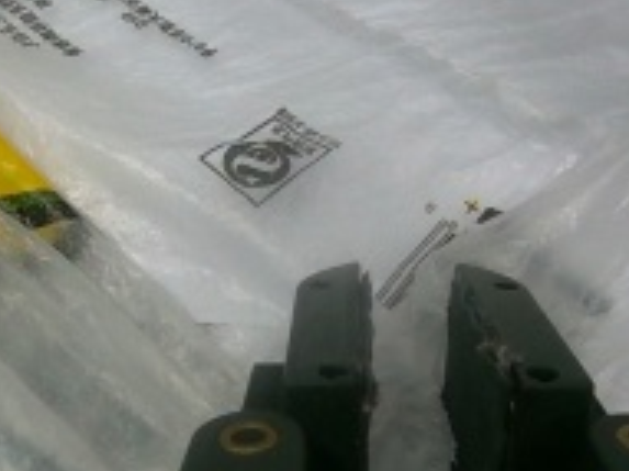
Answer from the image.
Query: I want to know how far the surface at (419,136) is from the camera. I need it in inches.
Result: Around 5.6 in.
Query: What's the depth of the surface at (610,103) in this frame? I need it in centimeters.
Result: Around 16.0 cm.
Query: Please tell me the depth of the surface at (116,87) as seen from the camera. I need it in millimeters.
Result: Around 145 mm.
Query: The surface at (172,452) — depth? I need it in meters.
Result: Around 0.094 m.
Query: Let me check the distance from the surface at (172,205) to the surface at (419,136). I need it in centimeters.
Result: Around 5.1 cm.
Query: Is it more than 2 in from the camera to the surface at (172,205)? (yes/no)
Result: Yes.
